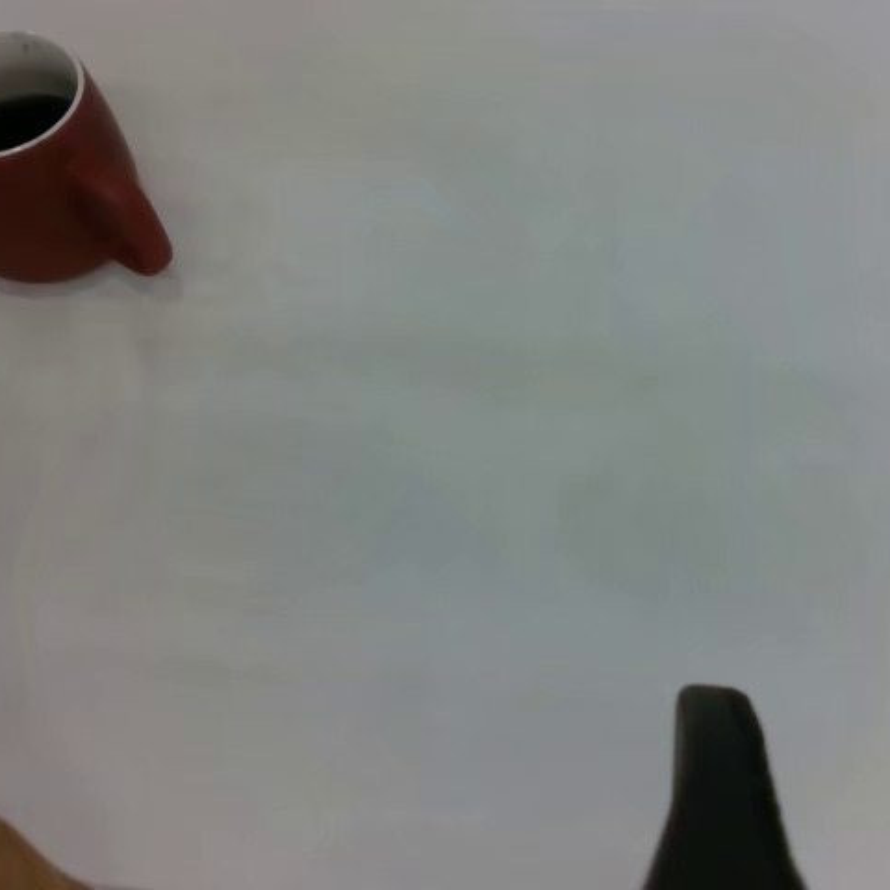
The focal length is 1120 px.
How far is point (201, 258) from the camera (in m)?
0.577
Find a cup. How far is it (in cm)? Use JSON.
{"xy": [32, 177], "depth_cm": 50.5}
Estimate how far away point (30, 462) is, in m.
0.520
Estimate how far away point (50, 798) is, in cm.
45.5
